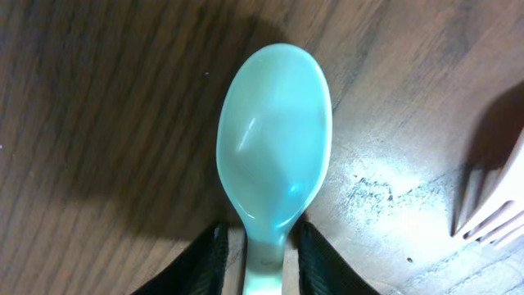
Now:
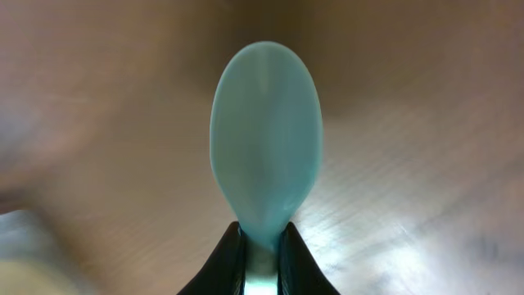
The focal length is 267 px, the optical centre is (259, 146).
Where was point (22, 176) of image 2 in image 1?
out of view
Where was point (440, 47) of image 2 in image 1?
out of view
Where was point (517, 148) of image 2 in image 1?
[356, 43]
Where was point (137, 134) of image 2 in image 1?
out of view
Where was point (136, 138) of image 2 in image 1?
out of view
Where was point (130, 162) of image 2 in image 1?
out of view
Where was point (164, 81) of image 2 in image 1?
out of view
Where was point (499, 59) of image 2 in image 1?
out of view
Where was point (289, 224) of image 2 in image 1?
on the gripper
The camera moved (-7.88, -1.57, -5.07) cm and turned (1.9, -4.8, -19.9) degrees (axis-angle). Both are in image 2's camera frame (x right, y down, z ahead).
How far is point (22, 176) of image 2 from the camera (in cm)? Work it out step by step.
Same point in image 1: out of view, so can't triangulate
Depth by eye ≈ 18.9 cm
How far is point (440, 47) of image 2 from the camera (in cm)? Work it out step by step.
Same point in image 1: out of view, so can't triangulate
Depth by eye ≈ 11.8 cm
